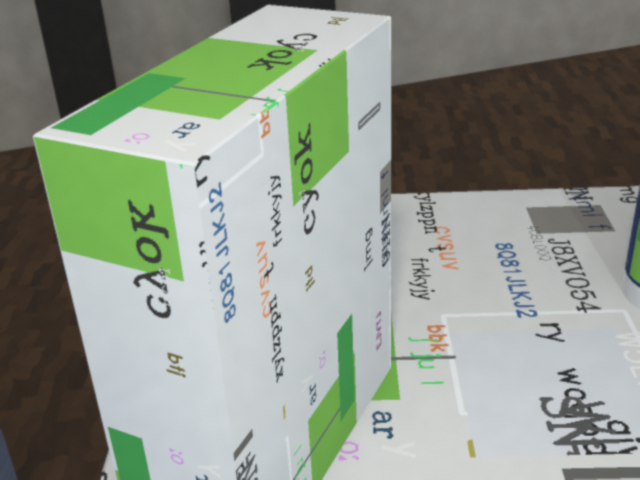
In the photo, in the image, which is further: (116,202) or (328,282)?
(328,282)

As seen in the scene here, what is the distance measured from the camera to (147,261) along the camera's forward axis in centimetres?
28.1

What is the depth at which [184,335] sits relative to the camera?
29.2 centimetres

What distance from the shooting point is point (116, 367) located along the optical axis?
12.58 inches

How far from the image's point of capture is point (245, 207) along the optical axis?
28.5 cm

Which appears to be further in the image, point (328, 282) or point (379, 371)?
point (379, 371)

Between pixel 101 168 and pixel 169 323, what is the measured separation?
0.061 m

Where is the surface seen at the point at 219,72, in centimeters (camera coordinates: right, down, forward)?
(-3.9, -6.5, 31.9)

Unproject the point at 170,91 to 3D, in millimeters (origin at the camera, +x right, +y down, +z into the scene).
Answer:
(-55, -55, 304)

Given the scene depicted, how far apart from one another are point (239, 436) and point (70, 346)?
1430 millimetres

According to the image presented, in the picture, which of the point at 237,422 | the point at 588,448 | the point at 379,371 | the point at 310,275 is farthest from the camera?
the point at 379,371

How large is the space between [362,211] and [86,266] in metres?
0.141

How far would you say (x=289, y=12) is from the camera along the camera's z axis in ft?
1.264

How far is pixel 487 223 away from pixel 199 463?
13.92 inches

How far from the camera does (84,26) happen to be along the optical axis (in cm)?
212.4

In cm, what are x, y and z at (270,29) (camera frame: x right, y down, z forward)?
(-2.2, -9.3, 36.4)

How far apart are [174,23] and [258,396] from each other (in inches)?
90.58

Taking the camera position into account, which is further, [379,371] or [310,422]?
[379,371]

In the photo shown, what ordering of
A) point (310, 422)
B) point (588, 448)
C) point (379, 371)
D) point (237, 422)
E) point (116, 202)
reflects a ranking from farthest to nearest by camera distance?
point (379, 371) → point (588, 448) → point (310, 422) → point (237, 422) → point (116, 202)

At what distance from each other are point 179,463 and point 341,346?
10.2 cm

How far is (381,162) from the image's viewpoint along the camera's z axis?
399 millimetres

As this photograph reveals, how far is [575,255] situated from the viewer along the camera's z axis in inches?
22.64

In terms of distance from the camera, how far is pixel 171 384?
1.015 feet
